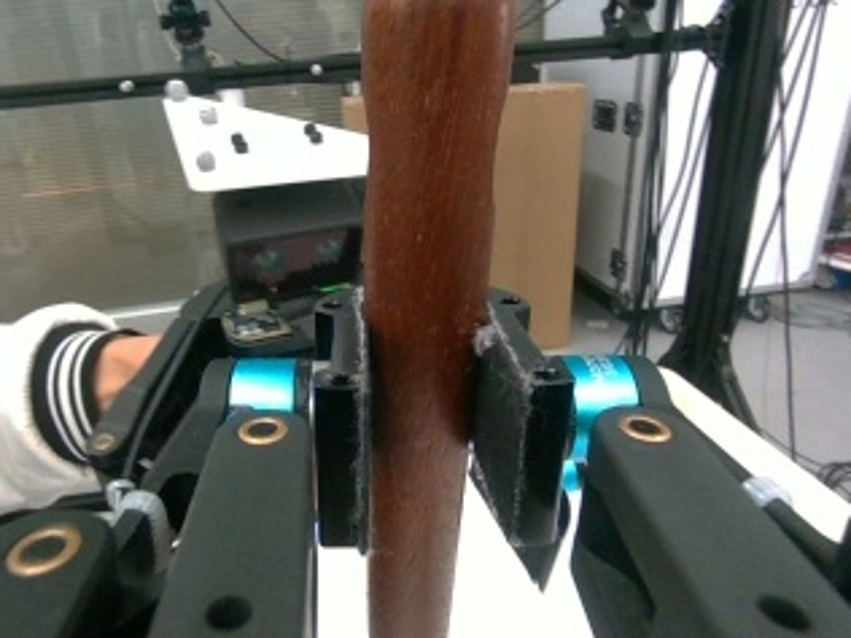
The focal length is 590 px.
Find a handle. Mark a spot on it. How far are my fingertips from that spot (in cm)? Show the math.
Where the fingertips would meet: at (402, 347), depth ~ 11.2 cm
Handle: at (432, 195), depth ~ 8.2 cm
Ahead = object depth - fingertip depth = 8.2 - 11.2 = -3.0 cm
Right of the fingertips ~ 0.2 cm
Down from the fingertips ~ -2.3 cm
Straight-line distance = sqrt(ahead**2 + right**2 + down**2) = sqrt((-3.0)**2 + 0.2**2 + (-2.3)**2) = 3.8 cm
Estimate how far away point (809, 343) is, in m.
1.957
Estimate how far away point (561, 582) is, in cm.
42.1
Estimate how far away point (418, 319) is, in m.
0.089
